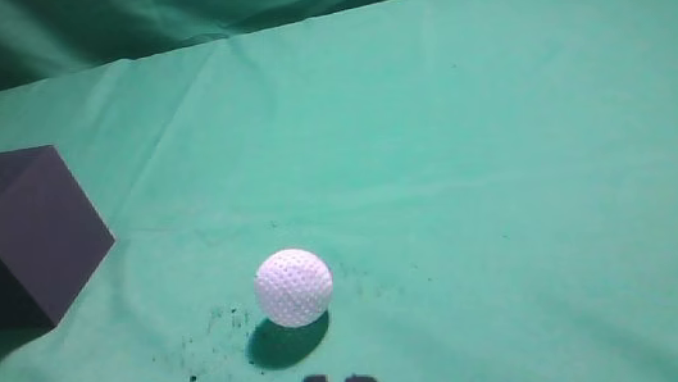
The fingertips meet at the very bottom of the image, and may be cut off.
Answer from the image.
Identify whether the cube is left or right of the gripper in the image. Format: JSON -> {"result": "left"}
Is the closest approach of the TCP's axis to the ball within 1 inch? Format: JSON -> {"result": false}
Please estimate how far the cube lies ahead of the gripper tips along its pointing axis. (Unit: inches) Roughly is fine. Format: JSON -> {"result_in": 9}
